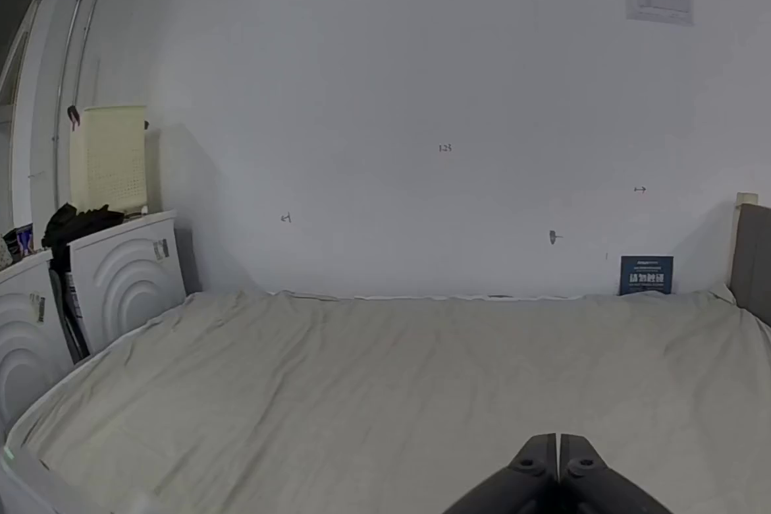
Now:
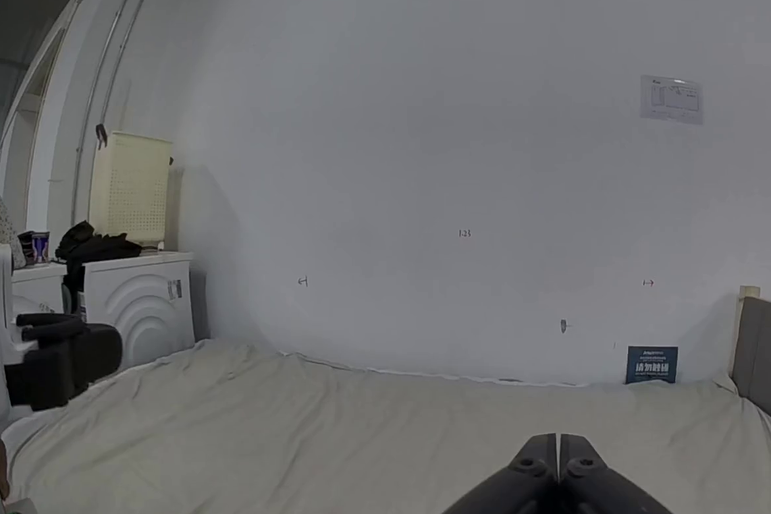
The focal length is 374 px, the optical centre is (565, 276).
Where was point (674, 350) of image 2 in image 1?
[669, 260]
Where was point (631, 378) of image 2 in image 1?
[624, 289]
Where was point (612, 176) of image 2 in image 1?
[597, 80]
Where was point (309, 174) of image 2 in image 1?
[282, 109]
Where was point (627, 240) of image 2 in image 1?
[615, 145]
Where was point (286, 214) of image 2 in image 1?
[263, 153]
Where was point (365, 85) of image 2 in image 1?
[333, 12]
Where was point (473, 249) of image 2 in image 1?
[454, 163]
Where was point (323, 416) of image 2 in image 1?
[308, 347]
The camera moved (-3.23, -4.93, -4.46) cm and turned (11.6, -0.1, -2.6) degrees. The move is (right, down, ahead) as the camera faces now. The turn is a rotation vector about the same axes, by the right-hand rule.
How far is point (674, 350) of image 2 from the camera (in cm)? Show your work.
Same point in image 1: (669, 260)
Lens distortion: small
Without the rotation = (669, 260) rotated by (-11.6, 0.1, 2.6) degrees = (670, 341)
Parallax in y = 341 - 350 = -9 px, too small to triangulate
Estimated depth ≈ 123.7 cm
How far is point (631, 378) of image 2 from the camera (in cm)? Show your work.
Same point in image 1: (624, 289)
Lens distortion: small
Without the rotation = (624, 289) rotated by (-11.6, 0.1, 2.6) degrees = (624, 369)
Parallax in y = 369 - 378 = -9 px, too small to triangulate
Estimated depth ≈ 123.8 cm
